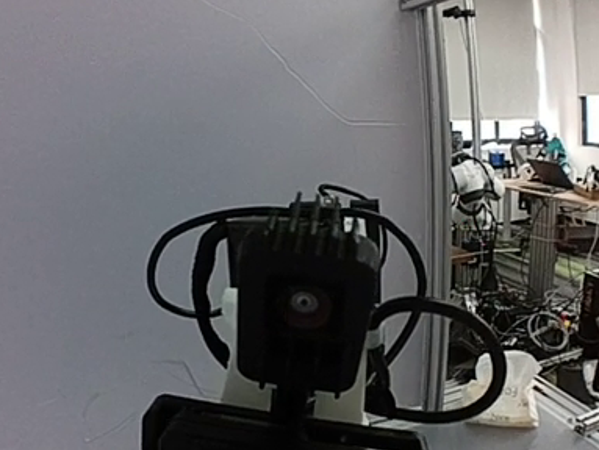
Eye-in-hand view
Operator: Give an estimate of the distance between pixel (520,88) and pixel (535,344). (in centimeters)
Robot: 324.4 centimeters.
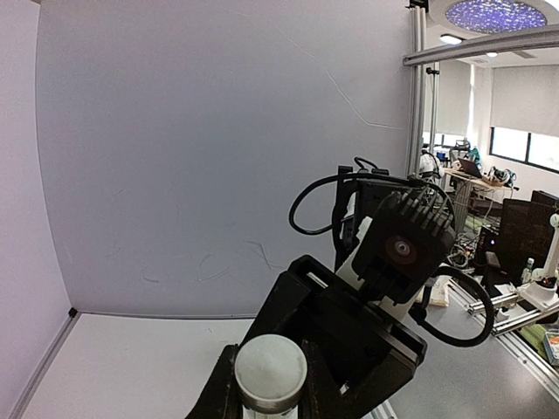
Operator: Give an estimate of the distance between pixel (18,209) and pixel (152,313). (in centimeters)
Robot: 49.8 centimeters.
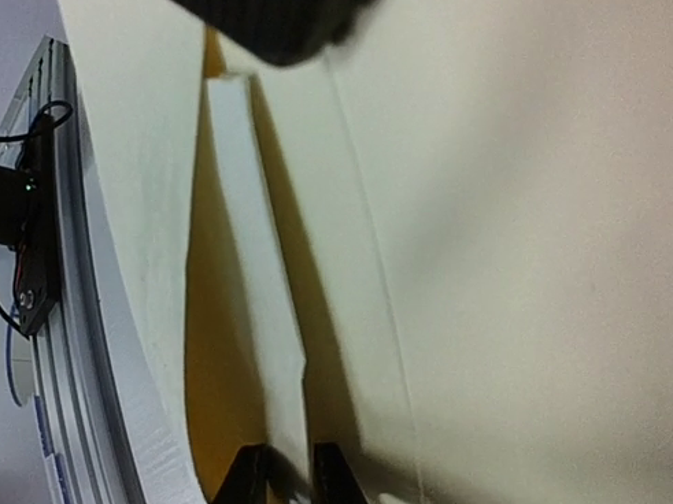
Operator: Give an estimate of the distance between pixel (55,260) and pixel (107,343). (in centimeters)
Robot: 8.8 centimeters.
